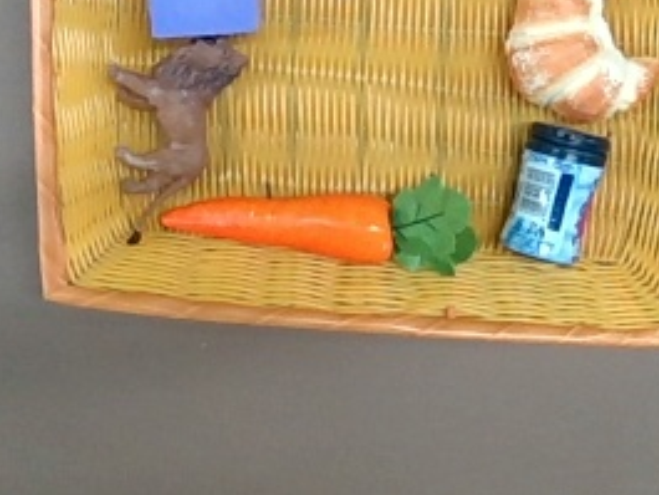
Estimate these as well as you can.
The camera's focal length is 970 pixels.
Query: Distance of the spot at pixel x=274, y=128 from the lens?
A) 16.6 cm
B) 110.1 cm
C) 58.6 cm
D) 31.2 cm
Result: C)
Query: What distance is the spot at pixel x=105, y=259 from the camera at?
A) 57.2 cm
B) 30.4 cm
C) 16.2 cm
D) 107.5 cm
Result: A)
Query: Can you tell how far the spot at pixel x=155, y=349 is from the camera?
A) 30.8 cm
B) 121.8 cm
C) 61.2 cm
Result: C)
Query: What is the true 3D distance from the spot at pixel x=274, y=128 to the spot at pixel x=105, y=259?
A) 12.8 cm
B) 3.2 cm
C) 6.4 cm
Result: A)
Query: What's the as-the-crow-flies distance from the spot at pixel x=341, y=399 to the spot at pixel x=359, y=269?
A) 4.2 cm
B) 9.0 cm
Result: B)
Query: Less than 30 cm between the lens and the spot at pixel x=314, y=463?
A) Yes
B) No
Result: B)
Query: How much distance separates the camera from the spot at pixel x=520, y=421?
A) 61.5 cm
B) 281.4 cm
C) 131.5 cm
D) 602.2 cm
Result: A)
